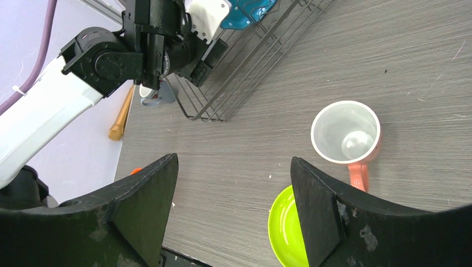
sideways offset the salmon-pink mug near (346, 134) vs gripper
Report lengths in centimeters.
18 cm right or so.
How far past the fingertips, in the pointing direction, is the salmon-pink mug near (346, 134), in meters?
I'd say 0.16 m.
